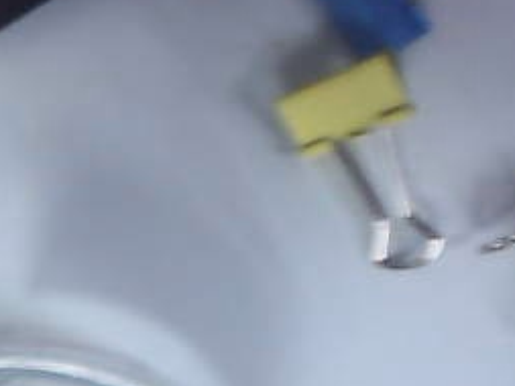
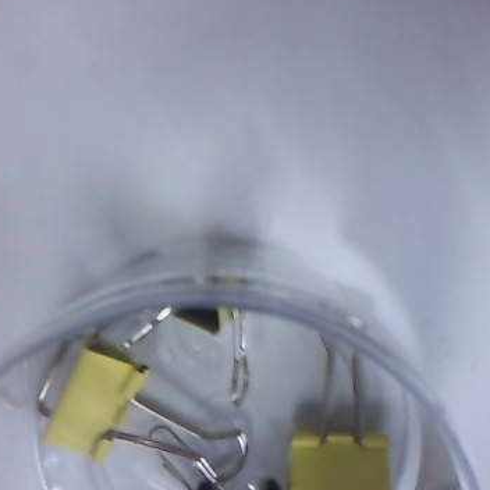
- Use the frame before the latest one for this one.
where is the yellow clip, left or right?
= right
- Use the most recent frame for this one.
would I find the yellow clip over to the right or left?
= left
